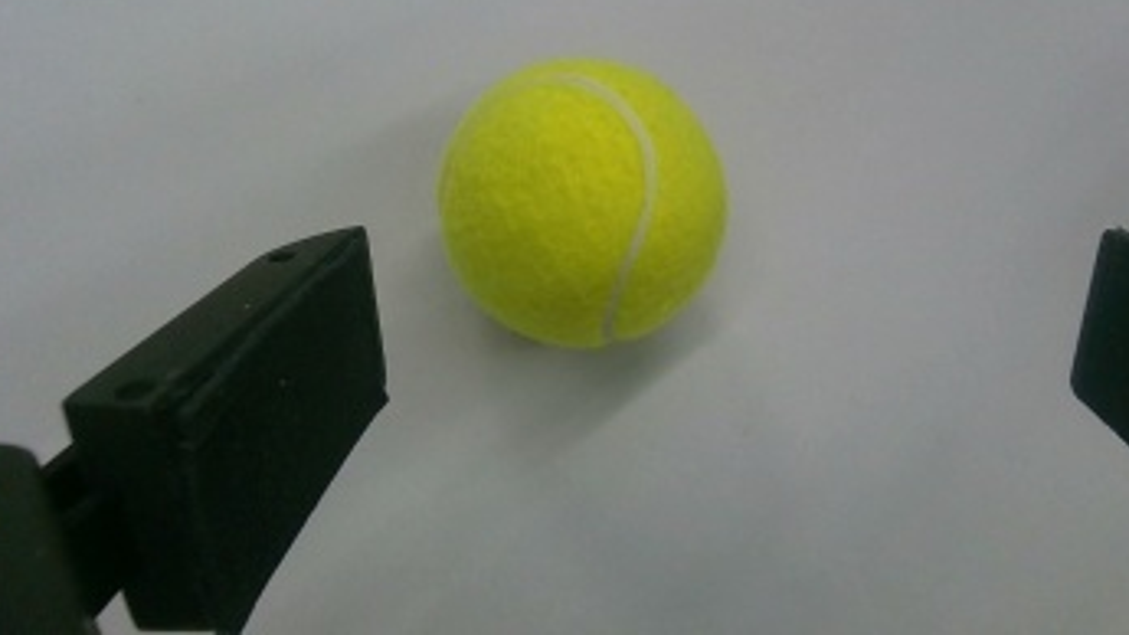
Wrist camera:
> I'm curious how wide the ball @ 584,201 is.
roughly 0.061 meters
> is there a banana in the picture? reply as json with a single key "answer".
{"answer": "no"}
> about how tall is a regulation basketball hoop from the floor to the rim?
the rim is 10 feet, or about 3.05 metres, above the floor.
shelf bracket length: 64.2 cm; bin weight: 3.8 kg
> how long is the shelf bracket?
64.2 cm
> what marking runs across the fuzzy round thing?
it has a pale curved seam line running across it.
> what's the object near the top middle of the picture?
it's a tennis ball.
